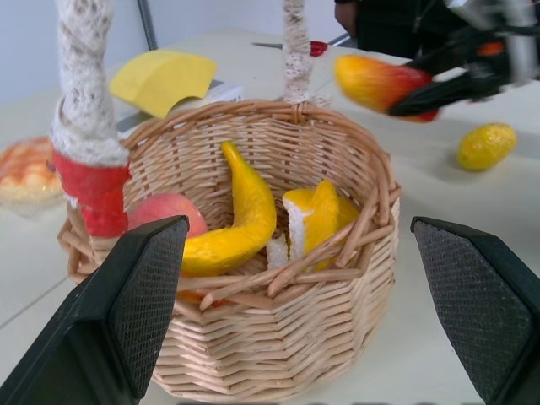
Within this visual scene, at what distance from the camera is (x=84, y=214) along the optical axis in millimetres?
129

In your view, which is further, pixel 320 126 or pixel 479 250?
pixel 320 126

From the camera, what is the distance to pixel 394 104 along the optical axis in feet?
0.861

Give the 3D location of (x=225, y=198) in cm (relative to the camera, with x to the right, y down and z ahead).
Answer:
(-4.1, -0.5, 30.9)

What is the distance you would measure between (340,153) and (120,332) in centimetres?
21.5

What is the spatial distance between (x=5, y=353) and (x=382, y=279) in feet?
0.841

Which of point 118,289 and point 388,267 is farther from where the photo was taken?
point 388,267

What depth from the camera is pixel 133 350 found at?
0.066 metres

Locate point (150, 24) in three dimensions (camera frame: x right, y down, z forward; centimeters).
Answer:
(-31.8, -47.6, 87.3)

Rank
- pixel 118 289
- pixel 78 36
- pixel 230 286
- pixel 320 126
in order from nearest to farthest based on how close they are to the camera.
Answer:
pixel 118 289 < pixel 78 36 < pixel 230 286 < pixel 320 126

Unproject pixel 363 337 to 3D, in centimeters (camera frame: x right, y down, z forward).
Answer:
(5.5, 8.0, 19.8)

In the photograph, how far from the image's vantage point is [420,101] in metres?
0.246

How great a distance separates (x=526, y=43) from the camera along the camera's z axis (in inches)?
8.00

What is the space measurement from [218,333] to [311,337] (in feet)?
0.158

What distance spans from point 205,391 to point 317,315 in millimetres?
81

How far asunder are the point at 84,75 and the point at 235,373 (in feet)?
0.493

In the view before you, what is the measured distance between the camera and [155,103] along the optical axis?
0.393 m

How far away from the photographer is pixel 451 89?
228 mm

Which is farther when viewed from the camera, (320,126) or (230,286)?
(320,126)

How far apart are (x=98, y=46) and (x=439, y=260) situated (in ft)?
0.389

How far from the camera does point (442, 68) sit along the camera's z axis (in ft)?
0.888

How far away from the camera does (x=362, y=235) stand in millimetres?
156

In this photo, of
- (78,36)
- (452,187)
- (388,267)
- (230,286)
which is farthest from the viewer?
(452,187)
